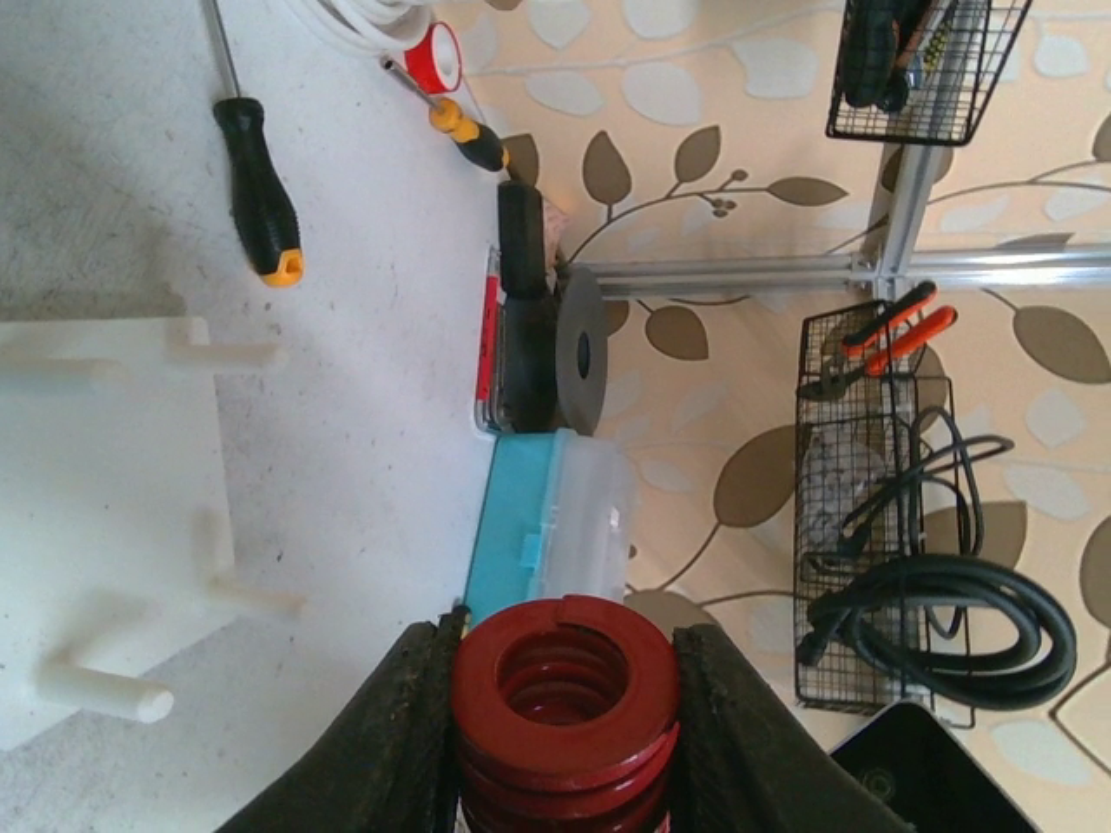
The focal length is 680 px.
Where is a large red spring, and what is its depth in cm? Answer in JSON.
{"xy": [565, 684], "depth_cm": 9.5}
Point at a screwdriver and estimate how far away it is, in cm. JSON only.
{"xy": [479, 146], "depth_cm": 60.9}
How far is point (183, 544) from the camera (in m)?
0.328
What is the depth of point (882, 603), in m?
0.555
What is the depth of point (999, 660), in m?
0.557
